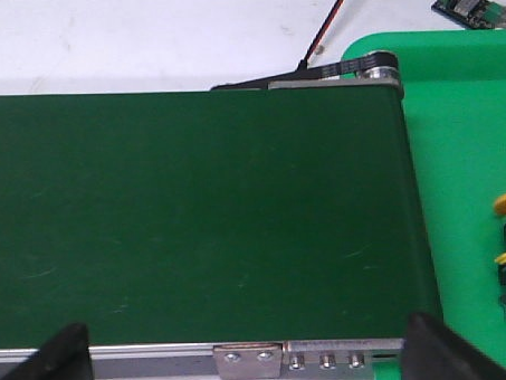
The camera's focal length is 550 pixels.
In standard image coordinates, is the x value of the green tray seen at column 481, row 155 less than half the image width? No.
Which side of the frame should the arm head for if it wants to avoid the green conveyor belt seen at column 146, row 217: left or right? Right.
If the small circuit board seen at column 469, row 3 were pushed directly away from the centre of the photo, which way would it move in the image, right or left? Right.
